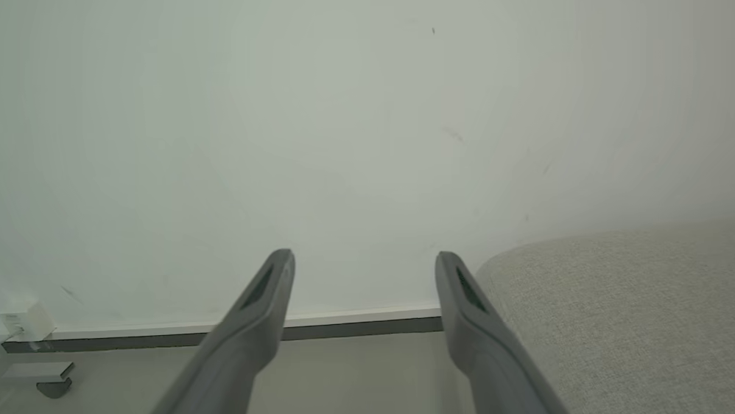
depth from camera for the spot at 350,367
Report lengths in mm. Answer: 736 mm
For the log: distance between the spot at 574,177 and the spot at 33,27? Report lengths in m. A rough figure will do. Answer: 0.97 m
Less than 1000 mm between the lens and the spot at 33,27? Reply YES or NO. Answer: YES
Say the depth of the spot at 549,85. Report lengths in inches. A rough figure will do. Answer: 23 in
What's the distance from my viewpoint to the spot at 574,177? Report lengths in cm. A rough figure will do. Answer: 64 cm
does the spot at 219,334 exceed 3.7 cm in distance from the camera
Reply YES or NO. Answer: YES
